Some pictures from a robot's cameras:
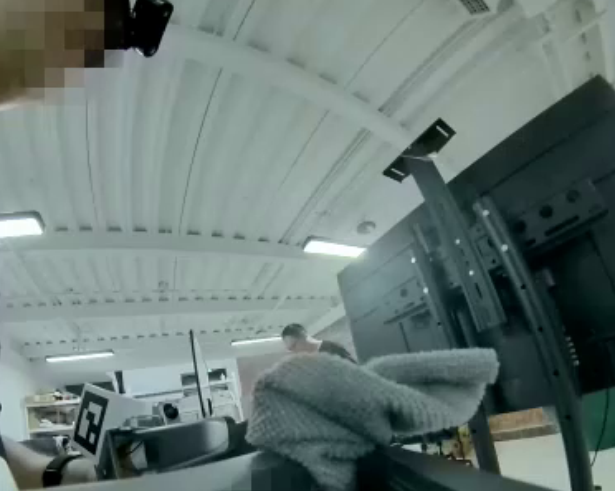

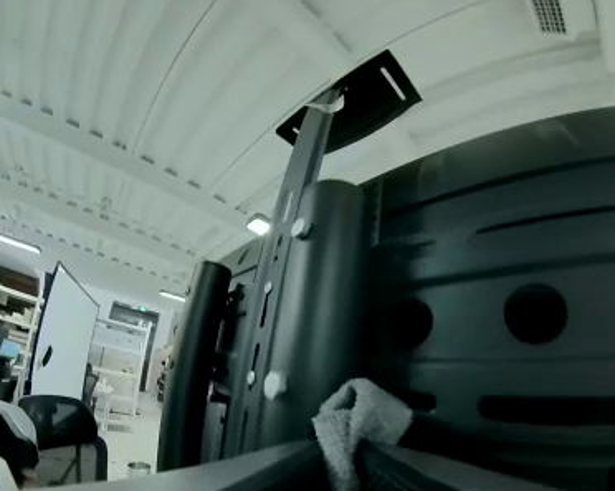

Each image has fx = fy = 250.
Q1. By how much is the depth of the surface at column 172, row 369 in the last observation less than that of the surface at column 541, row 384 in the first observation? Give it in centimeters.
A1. 10.4

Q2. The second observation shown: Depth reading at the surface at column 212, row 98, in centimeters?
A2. 161.7

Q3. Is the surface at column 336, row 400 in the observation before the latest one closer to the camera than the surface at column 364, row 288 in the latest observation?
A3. yes

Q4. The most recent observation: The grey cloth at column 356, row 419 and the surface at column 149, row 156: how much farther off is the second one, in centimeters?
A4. 201.7

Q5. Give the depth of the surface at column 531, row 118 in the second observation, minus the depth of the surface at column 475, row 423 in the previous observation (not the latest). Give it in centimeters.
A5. 80.4

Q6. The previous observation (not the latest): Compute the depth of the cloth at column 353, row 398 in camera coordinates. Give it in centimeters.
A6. 7.1

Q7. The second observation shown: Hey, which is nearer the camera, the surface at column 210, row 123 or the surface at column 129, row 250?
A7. surface at column 210, row 123

